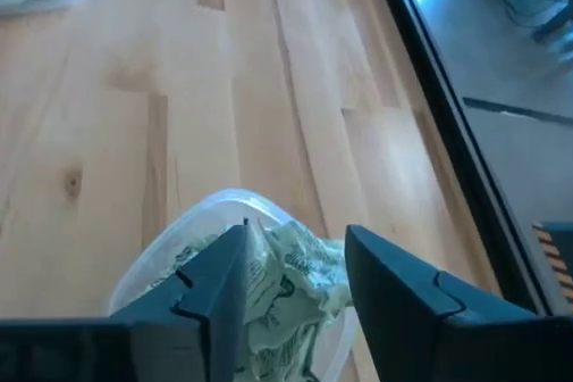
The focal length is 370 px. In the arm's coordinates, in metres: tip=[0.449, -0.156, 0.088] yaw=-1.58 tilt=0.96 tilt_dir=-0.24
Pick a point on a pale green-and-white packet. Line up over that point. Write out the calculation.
Pale green-and-white packet: at (298, 290)
Going straight down, the gripper lands at: (274, 275)
Offset right in the picture ≈ 0.009 m
Offset up in the picture ≈ -0.006 m
Picture right, in the arm's axes = (cos(yaw), sin(yaw)) = (cos(-1.58), sin(-1.58)) = (-0.009, -1.000)
Picture up, in the arm's axes = (-sin(yaw), cos(yaw)) = (1.000, -0.009)
Move = offset right × picture right + offset up × picture up = 0.009 × (-0.009, -1.000) + (-0.006) × (1.000, -0.009) = (-0.006, -0.009) m
New position = tip + move = (0.449, -0.156) + (-0.006, -0.009) = (0.443, -0.165) m
Length of the move = √((-0.006)² + (-0.009)²) = 0.011 m
Lined up before moving (within 0.02 m)? 0.011 < 0.02, so yes
